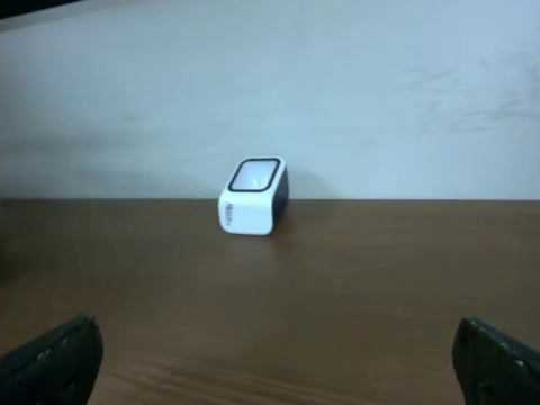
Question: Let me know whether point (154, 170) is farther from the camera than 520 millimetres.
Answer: yes

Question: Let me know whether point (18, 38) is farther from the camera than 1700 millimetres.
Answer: no

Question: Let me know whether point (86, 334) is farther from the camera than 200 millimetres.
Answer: no

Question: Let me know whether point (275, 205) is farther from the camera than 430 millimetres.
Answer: yes

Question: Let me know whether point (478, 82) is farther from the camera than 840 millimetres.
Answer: no

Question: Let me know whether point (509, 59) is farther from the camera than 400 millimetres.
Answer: yes

